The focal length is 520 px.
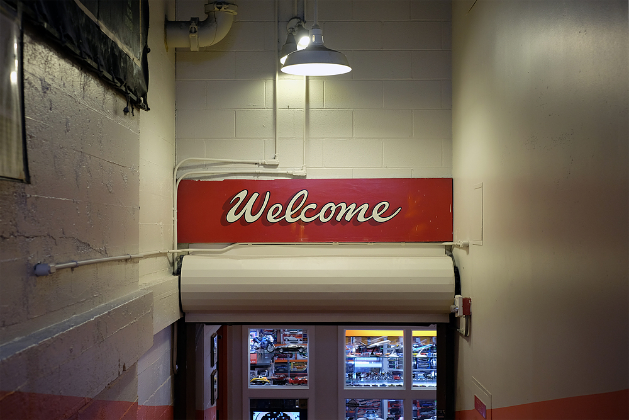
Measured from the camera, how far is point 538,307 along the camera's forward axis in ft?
7.77

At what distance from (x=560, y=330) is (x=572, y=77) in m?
1.03

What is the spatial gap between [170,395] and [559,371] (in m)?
2.79

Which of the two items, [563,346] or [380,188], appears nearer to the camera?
[563,346]

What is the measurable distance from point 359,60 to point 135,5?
1.82 m

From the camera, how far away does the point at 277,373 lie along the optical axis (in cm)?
762

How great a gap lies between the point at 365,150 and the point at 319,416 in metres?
4.82

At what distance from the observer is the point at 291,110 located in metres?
4.04

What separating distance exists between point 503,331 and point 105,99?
2372 mm

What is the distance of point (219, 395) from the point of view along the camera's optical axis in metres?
7.15

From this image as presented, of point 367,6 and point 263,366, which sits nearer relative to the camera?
point 367,6

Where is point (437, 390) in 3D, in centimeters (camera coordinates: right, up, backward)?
(98, -143, -411)

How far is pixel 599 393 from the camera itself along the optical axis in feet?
5.98

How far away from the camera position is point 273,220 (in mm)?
3953

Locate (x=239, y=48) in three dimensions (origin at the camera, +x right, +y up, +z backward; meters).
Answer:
(-0.59, 1.27, -4.05)

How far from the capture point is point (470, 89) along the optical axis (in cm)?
349

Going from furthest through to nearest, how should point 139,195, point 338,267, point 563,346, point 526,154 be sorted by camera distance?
point 338,267
point 139,195
point 526,154
point 563,346

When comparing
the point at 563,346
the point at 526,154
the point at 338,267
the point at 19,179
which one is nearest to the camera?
the point at 19,179

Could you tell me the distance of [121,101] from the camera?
8.51 feet

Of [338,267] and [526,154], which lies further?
[338,267]

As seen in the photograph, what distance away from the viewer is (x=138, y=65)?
2844 mm

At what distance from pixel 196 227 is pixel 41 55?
2257mm

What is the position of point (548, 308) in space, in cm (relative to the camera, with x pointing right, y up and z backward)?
(102, -43, -227)
